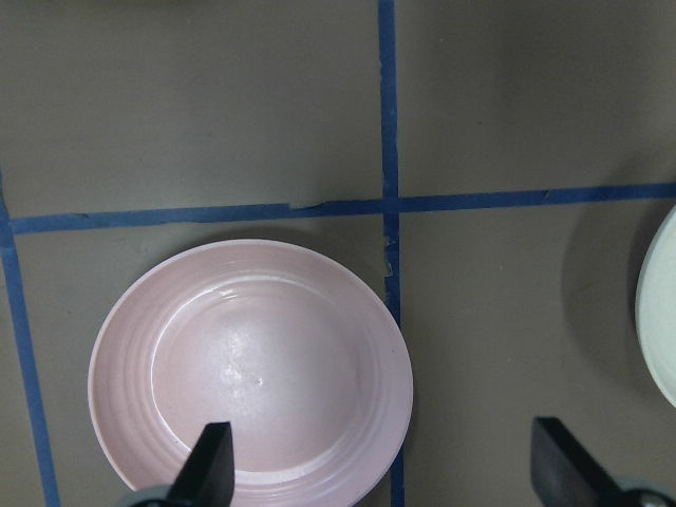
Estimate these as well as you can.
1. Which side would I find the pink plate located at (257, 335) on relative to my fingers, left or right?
Left
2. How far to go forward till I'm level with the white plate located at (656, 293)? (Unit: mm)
168 mm
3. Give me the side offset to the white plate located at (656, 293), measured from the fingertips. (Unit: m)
0.196 m right
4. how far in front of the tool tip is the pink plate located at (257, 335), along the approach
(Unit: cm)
16.3 cm
